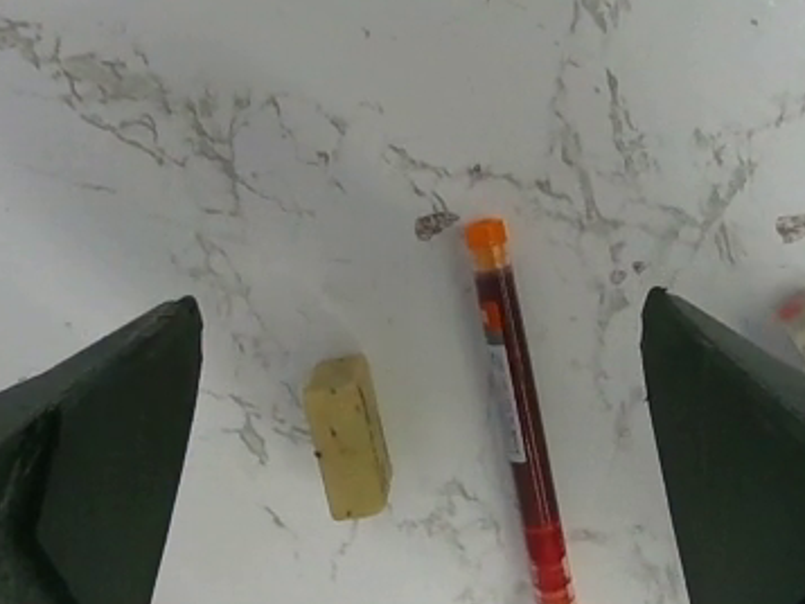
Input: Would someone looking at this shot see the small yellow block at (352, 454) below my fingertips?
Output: yes
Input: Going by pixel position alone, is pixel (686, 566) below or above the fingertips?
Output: below
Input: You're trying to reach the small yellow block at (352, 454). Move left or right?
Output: left
